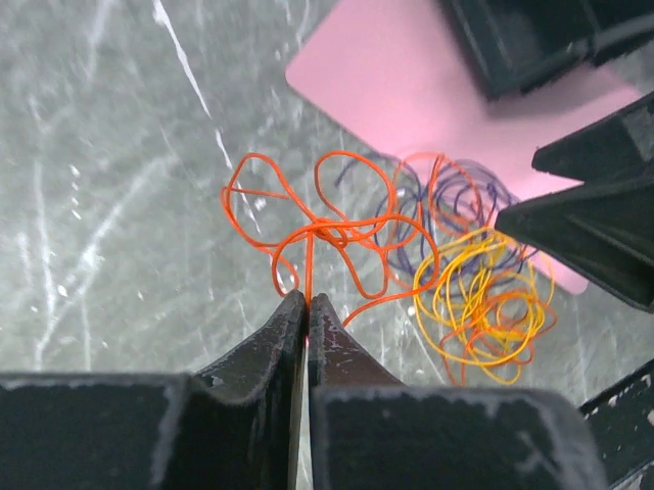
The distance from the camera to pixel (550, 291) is 37.2 centimetres.
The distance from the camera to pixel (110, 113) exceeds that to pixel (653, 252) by 12.8 centimetres.
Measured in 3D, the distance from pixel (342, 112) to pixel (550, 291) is 22.9 centimetres.
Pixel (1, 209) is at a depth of 29.0 centimetres.
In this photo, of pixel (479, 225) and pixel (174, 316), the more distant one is pixel (479, 225).
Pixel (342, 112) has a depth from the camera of 35.2 centimetres.
